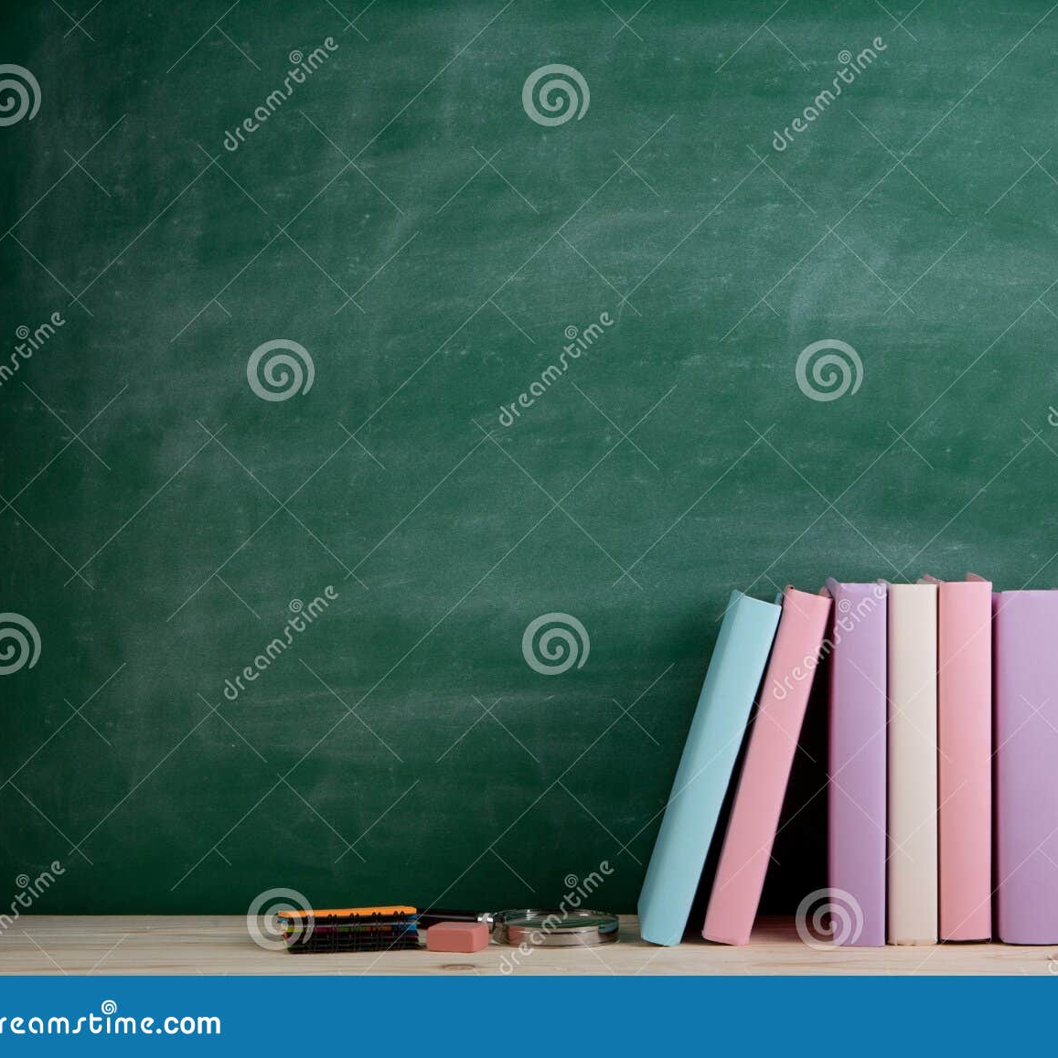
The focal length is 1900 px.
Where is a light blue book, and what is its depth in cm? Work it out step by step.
Position in the image: (705, 767)
Edge pixels: (653, 943), (755, 600)
Apparent span = √((755 - 653)² + (943 - 600)²) = 358 px
Real span ≈ 21.2 cm
Depth = focal length × real span / apparent span = 1900 × 21.2 / 358 = 112.5 cm
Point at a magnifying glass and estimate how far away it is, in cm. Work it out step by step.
Position in the image: (534, 925)
Edge pixels: (419, 918), (616, 931)
Apparent span = √((616 - 419)² + (931 - 918)²) = 197 px
Real span ≈ 12.0 cm
Depth = focal length × real span / apparent span = 1900 × 12.0 / 197 = 115.7 cm
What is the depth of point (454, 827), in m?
1.267
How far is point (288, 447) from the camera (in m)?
1.285
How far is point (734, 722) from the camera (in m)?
1.125
